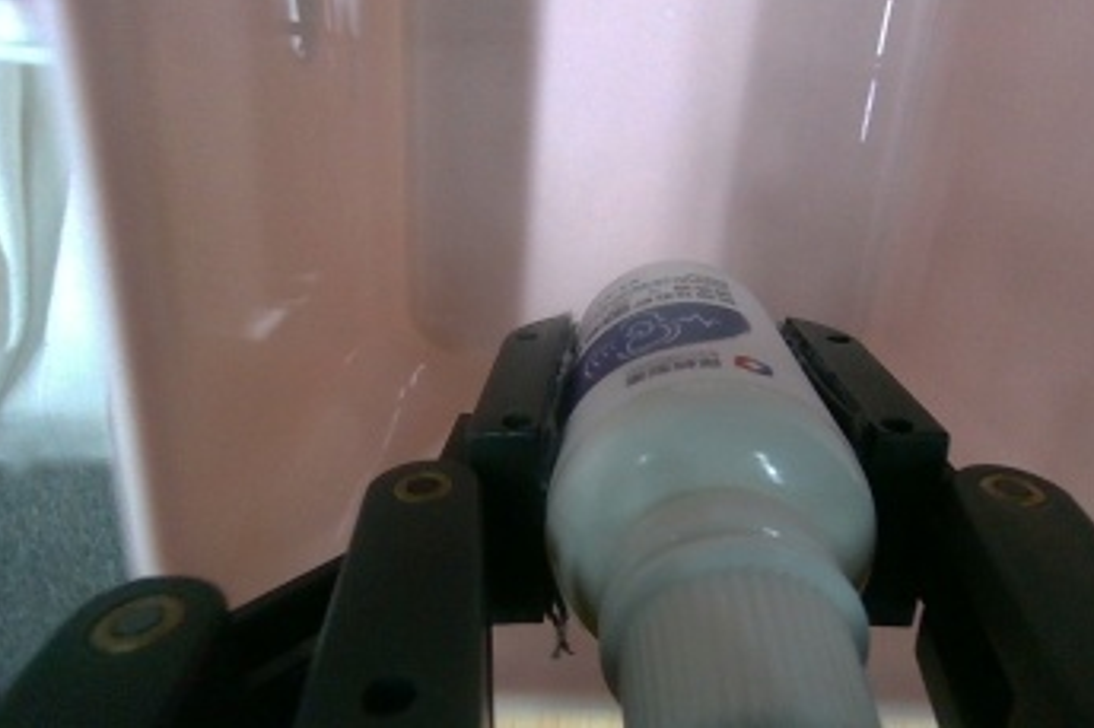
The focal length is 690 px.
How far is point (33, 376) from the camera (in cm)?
24.3
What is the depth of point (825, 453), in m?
0.070
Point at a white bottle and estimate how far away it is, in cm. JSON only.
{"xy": [713, 507], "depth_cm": 6.4}
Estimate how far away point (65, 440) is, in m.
0.274
